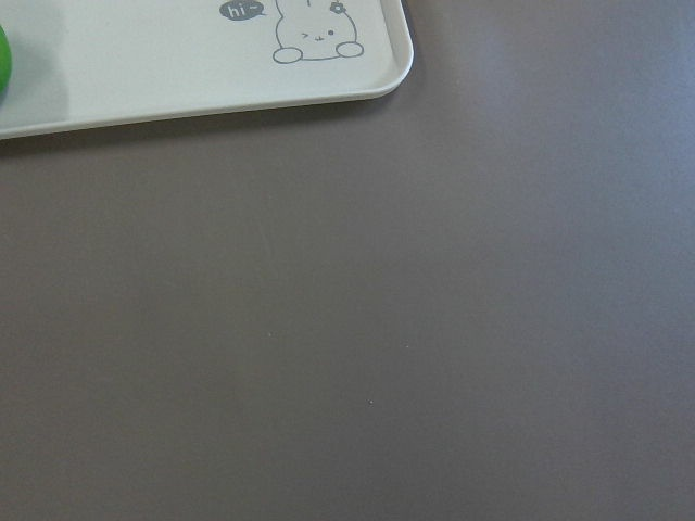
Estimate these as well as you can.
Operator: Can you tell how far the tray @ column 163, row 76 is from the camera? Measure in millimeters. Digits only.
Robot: 310
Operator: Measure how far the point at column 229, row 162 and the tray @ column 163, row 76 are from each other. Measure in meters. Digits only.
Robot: 0.069
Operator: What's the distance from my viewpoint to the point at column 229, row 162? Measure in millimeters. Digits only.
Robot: 303
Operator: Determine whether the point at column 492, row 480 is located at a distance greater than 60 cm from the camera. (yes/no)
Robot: No
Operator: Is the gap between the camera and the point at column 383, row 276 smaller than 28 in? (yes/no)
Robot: Yes
